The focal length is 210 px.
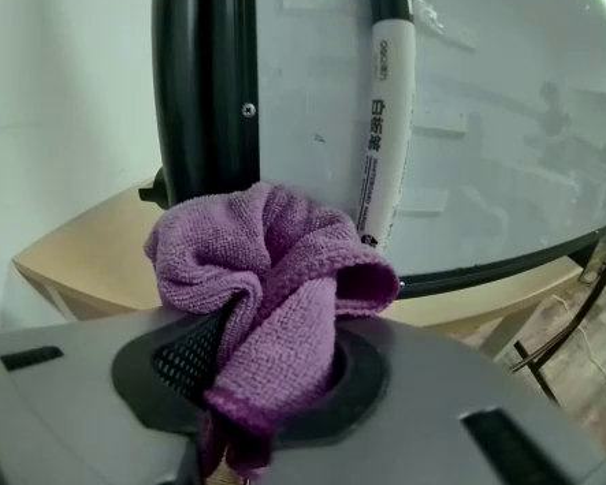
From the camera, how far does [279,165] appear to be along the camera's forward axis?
0.103 m

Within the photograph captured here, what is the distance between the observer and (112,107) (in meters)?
0.320

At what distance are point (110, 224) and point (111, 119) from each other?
30.6 centimetres

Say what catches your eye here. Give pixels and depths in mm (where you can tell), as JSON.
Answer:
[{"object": "purple cloth", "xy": [263, 267], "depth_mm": 88}, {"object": "black-capped marker", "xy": [382, 85]}]

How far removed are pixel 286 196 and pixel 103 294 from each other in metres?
0.294

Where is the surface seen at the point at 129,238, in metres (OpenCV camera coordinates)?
(-0.316, 0.007, 0.301)

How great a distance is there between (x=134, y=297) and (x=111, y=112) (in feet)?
1.664

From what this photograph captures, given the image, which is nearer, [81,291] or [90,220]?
[81,291]

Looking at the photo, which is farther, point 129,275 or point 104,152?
point 104,152

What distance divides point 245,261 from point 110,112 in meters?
0.618

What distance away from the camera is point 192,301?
0.248 ft

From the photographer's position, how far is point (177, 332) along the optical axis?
63mm

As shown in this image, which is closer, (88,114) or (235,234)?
(235,234)

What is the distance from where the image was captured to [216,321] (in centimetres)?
8.2

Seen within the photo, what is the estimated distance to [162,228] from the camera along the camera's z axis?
0.082 meters

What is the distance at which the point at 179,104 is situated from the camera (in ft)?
0.250

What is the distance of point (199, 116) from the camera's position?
8.4 centimetres

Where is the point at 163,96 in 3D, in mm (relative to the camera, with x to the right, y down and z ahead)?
(-69, -73, 72)
